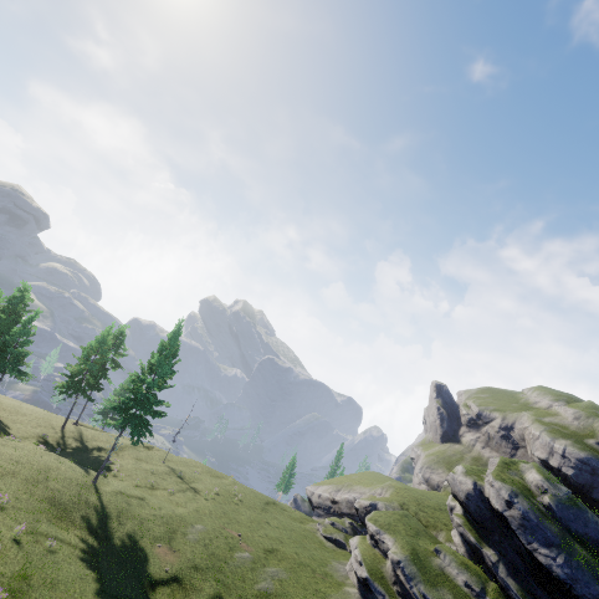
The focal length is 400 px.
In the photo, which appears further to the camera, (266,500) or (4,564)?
(266,500)

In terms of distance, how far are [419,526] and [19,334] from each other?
4648 centimetres

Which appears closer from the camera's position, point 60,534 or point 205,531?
point 60,534

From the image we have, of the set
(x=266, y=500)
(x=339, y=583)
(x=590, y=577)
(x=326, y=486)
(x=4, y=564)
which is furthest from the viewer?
(x=326, y=486)

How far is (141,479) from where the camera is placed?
4205 cm

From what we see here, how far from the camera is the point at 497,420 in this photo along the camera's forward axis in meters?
62.7

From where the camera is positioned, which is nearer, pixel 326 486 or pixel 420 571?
pixel 420 571

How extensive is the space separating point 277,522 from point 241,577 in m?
12.3

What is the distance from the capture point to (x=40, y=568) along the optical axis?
21.5 m

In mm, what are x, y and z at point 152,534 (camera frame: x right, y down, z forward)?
(-11261, 18468, 31207)

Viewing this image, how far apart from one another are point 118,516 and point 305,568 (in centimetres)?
1636

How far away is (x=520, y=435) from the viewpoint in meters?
58.2

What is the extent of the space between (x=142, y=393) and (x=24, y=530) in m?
11.5

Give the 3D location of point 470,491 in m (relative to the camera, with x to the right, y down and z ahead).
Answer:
(15.99, 17.99, 35.23)

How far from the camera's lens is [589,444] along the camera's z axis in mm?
50307

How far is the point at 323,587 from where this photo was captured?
107 ft

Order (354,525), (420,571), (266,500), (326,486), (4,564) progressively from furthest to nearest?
1. (326,486)
2. (266,500)
3. (354,525)
4. (420,571)
5. (4,564)

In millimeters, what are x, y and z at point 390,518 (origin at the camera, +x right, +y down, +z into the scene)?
(9047, 21530, 37419)

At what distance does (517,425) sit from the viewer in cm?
5947

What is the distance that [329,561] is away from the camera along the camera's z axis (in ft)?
123

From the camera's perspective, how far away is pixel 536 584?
29483 mm

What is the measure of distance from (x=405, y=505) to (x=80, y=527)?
107 feet

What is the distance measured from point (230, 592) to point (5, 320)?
40.9 m
